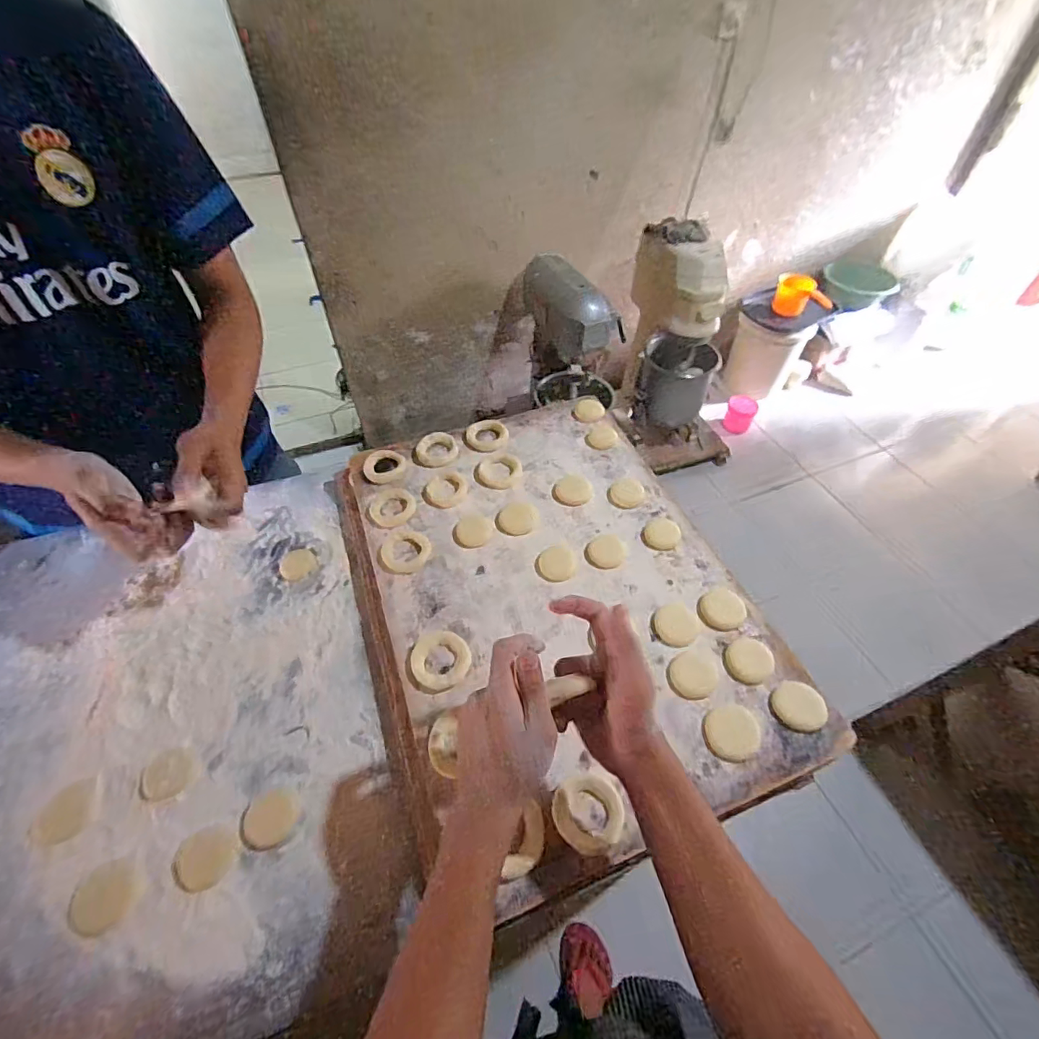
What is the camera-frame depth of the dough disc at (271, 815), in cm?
50.7
